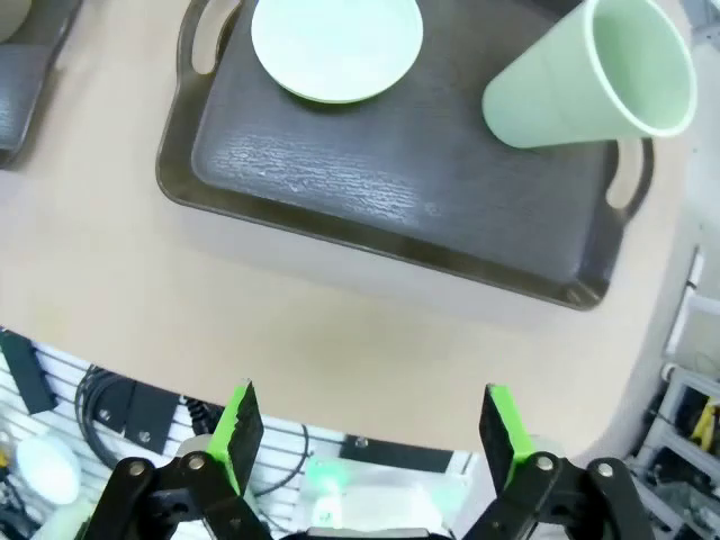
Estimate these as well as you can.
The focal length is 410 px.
(1) Along the viewing direction, how far away is point [199, 322]?
Solution: approx. 0.312 m
(2) Report the depth value at point [684, 79].
Solution: approx. 0.161 m
(3) Let me know the depth of point [336, 272].
Solution: approx. 0.319 m
(4) How far back from the lens is point [627, 420]?
Solution: approx. 1.489 m
(5) What's the range from the camera to point [402, 397]?
Solution: approx. 0.345 m
